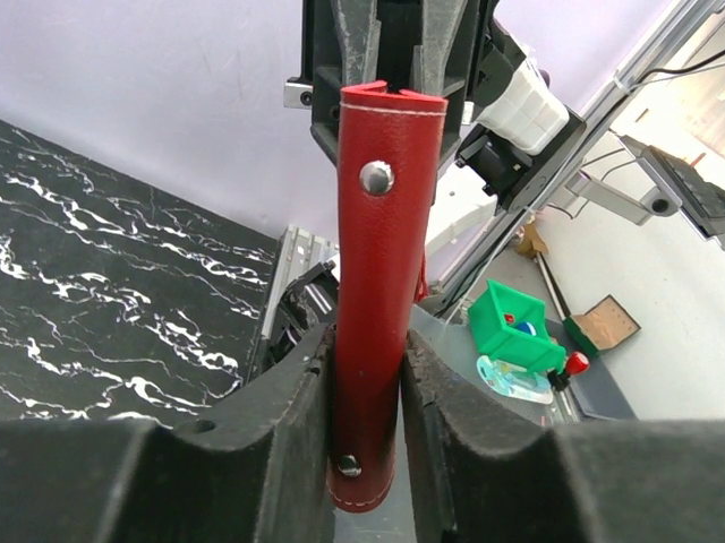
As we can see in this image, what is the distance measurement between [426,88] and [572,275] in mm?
3368

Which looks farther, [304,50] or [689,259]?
[689,259]

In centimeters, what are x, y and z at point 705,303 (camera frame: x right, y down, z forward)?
(164.9, 15.5, 229.5)

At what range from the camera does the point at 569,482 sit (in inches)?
1.28

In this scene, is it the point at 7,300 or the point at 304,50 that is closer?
the point at 304,50

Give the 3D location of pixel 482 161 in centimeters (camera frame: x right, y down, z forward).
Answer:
(13.1, -12.1, 53.3)

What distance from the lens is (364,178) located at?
9.5cm

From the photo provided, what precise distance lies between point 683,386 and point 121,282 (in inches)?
98.47

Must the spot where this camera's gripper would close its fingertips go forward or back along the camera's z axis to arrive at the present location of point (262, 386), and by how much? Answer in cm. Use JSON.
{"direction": "back", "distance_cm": 5.4}

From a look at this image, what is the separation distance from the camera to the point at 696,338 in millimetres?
2270

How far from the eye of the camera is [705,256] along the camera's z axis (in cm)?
238.6

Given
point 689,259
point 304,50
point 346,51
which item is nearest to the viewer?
point 346,51

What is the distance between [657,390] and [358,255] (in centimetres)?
274.2

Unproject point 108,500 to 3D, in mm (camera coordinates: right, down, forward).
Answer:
(-16, 15, 31)

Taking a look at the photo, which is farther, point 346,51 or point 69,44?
point 69,44

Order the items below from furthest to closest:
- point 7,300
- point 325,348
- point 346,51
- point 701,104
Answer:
point 701,104, point 7,300, point 346,51, point 325,348

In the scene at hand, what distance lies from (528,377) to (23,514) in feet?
2.994

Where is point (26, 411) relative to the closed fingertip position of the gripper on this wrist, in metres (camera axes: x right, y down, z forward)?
(-0.290, 0.101, 0.273)

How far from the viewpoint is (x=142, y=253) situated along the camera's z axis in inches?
24.46

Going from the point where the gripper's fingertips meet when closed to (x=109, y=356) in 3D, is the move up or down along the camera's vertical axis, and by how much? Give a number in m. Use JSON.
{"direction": "down", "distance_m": 0.067}

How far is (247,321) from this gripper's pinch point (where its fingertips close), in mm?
503

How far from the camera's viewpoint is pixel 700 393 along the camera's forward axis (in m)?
2.160

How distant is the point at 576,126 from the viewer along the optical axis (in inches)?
19.82

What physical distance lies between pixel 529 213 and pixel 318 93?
63.3 centimetres

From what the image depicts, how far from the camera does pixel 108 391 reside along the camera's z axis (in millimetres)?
471

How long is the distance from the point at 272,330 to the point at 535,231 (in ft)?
11.236

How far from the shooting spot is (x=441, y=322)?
0.857 m
